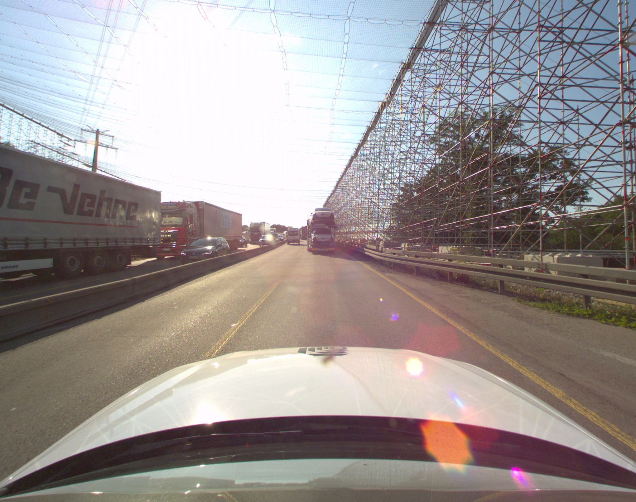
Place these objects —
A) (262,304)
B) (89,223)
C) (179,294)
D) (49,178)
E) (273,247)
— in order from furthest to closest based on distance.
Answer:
(273,247) → (89,223) → (49,178) → (179,294) → (262,304)

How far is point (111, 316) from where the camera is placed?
5.93 m

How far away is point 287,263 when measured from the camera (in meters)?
16.2

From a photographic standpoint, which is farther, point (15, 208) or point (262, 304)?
point (15, 208)

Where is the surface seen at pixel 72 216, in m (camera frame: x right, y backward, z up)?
(-8.61, -10.57, 1.21)

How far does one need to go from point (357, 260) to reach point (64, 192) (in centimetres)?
1377

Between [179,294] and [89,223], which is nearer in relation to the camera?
[179,294]

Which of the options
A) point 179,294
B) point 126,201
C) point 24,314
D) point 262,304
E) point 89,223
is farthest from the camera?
point 126,201

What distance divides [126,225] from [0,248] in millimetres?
5425

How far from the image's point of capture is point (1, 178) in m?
8.13

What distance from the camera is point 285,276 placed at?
11326 mm

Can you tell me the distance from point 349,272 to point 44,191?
10.7 meters

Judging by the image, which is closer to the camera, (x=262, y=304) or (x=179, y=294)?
(x=262, y=304)

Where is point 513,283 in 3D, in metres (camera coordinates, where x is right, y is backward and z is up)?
(5.50, -8.56, -0.90)

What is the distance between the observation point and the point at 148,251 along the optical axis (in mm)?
15494

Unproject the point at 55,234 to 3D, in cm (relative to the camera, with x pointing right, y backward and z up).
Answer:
(-853, -984, 55)

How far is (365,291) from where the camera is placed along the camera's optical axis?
26.7ft

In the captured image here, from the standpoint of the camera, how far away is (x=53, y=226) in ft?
32.3

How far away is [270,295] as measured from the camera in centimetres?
785

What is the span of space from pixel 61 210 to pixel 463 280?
13432 millimetres

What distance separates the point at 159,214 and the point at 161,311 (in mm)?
11911

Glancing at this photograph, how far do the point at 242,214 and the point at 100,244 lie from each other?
2363 centimetres

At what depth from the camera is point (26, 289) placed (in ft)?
29.4
